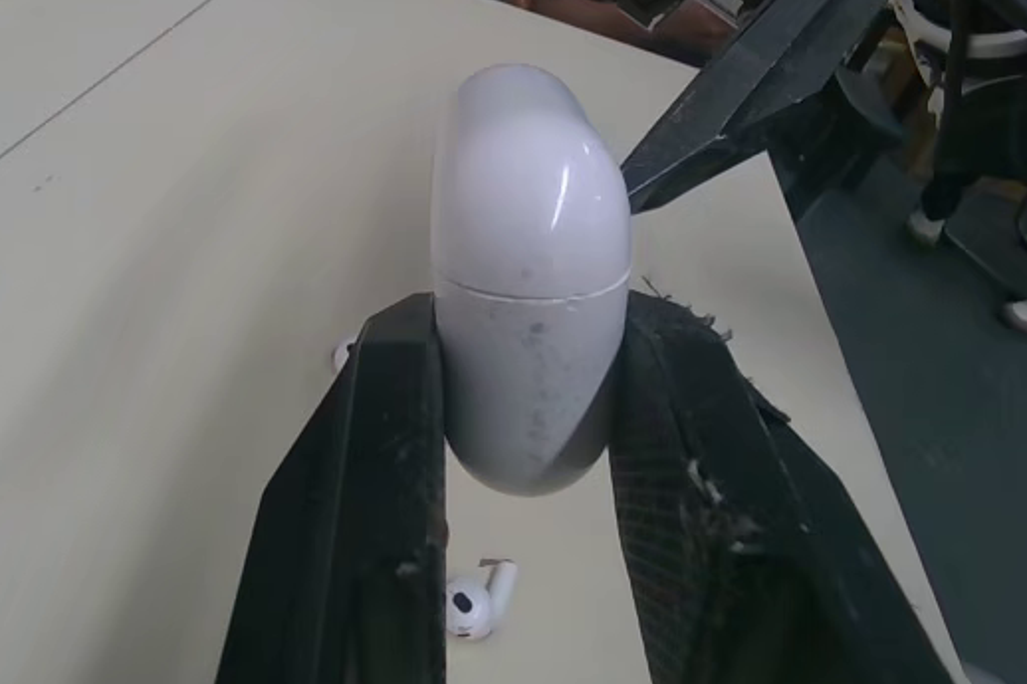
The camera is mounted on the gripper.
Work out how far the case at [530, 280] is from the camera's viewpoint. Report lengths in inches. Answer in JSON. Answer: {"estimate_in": 2.9}
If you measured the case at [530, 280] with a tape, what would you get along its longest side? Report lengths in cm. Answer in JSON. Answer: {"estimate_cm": 4.8}
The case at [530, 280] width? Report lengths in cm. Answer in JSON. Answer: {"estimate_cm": 2.0}
